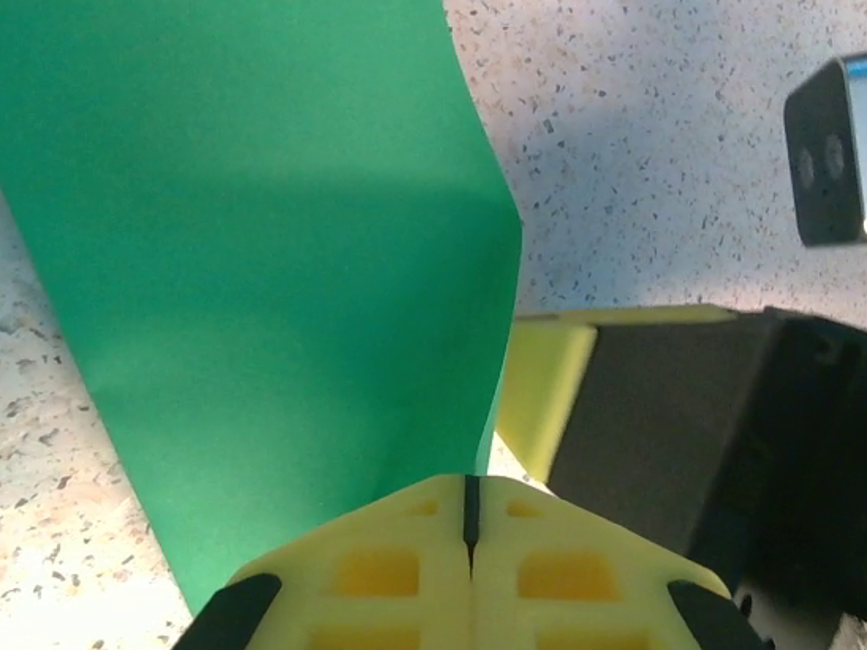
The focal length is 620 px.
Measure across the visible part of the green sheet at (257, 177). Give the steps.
Physical size ≈ 11.0 cm
Opposite edges: (39, 274), (463, 86)
Size in the image = √((463 − 39)² + (274 − 86)²) = 464 px
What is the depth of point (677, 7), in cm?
22.9
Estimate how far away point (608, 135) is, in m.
0.211
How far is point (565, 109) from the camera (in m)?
0.197
